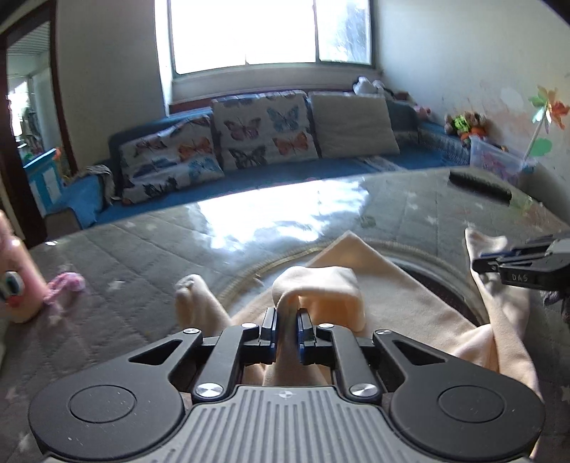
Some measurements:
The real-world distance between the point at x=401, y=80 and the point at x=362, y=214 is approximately 2520 mm.
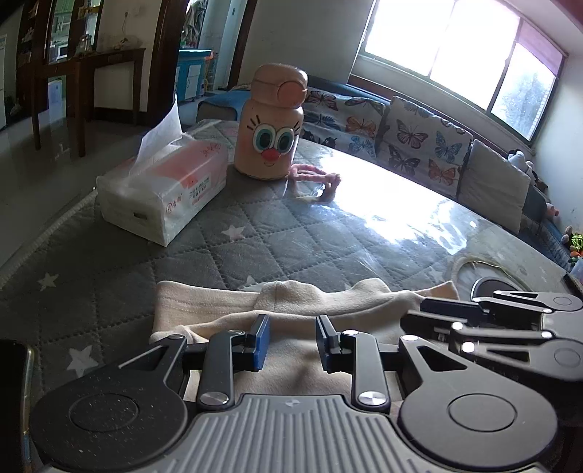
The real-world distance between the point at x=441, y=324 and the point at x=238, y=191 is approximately 264 mm.
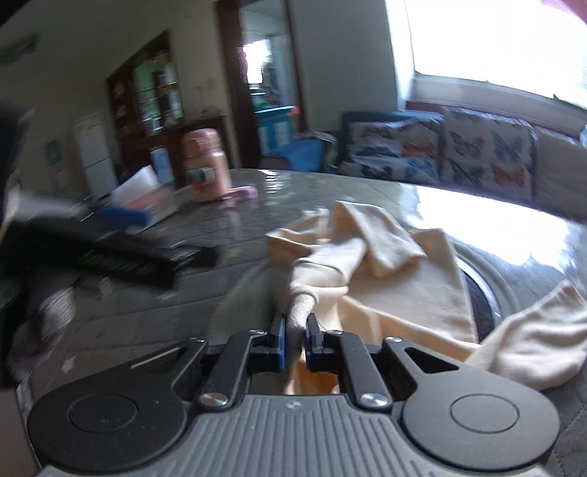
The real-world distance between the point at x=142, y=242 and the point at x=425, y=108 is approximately 2174 mm.
